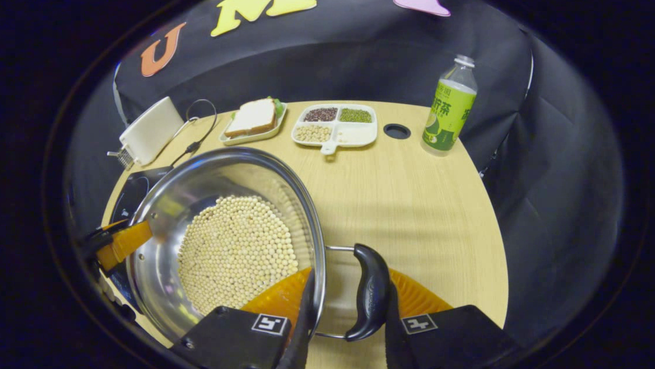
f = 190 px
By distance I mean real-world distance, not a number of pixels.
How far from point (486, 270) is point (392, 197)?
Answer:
It's about 18 centimeters.
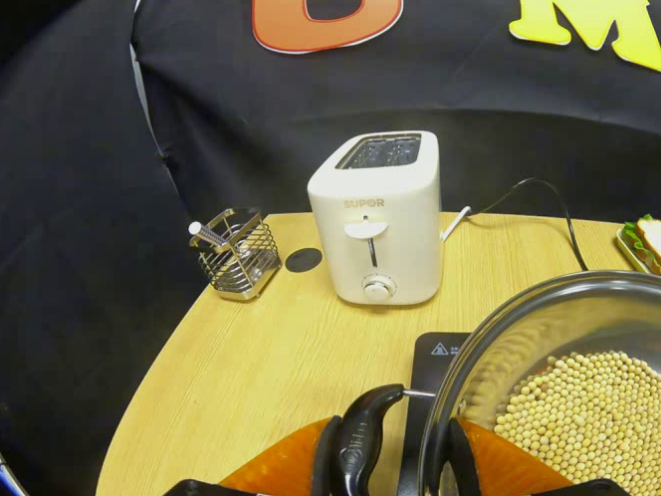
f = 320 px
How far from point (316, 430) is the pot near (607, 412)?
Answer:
It's about 19 centimeters.
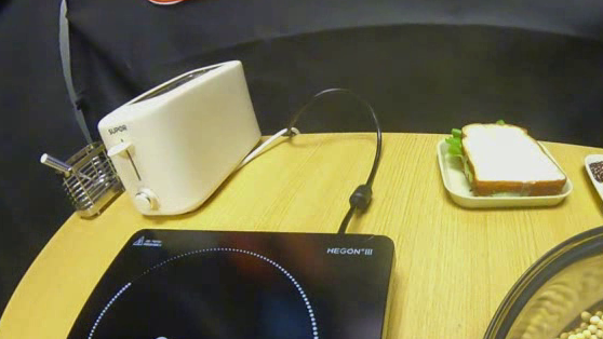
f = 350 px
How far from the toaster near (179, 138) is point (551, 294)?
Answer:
It's about 40 centimeters.
